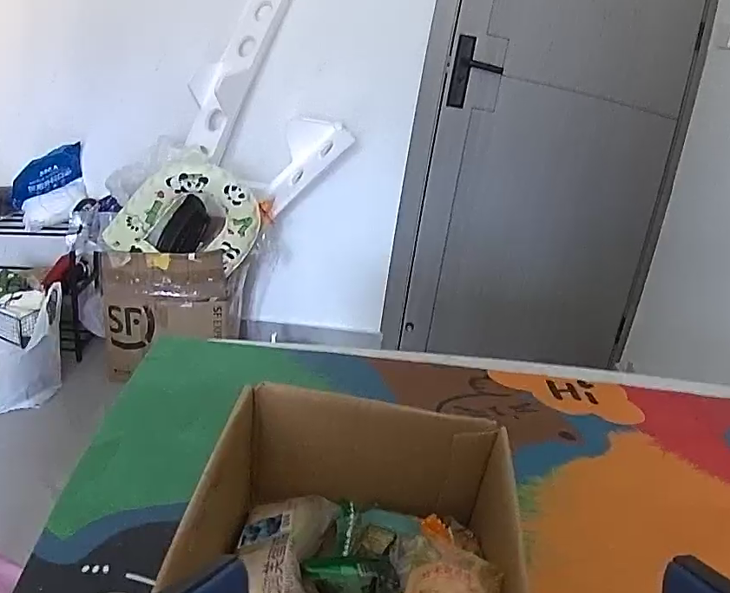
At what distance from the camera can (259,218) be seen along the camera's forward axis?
170.3 centimetres

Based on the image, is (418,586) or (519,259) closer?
(418,586)

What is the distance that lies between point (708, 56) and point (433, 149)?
94.1 cm

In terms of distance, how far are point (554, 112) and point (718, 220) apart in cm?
59.5

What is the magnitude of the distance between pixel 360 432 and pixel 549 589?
6.31 inches

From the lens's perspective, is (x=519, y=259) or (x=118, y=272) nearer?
(x=118, y=272)

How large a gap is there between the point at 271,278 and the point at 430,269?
20.15 inches

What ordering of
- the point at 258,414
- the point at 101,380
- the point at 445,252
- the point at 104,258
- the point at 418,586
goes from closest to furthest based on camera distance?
the point at 418,586
the point at 258,414
the point at 104,258
the point at 101,380
the point at 445,252

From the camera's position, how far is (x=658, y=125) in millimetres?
1886

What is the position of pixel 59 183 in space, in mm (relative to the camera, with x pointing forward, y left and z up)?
(1874, 969, 388)

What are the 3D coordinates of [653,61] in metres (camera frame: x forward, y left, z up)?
(1.813, -0.869, 0.780)

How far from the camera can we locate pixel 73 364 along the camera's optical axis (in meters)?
1.94

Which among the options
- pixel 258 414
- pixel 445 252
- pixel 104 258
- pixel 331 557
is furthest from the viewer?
pixel 445 252

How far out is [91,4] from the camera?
1751mm

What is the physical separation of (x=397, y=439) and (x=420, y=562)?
0.11m

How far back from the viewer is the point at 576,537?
1.388ft

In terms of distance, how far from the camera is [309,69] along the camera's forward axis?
1.84m

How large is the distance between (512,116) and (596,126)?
272mm

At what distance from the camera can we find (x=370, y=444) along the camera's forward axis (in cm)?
37.3

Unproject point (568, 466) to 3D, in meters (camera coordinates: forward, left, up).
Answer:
(0.506, -0.169, -0.140)

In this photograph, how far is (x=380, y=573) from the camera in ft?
1.03

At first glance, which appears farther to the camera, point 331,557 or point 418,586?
point 331,557

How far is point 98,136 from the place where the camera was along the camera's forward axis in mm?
1903
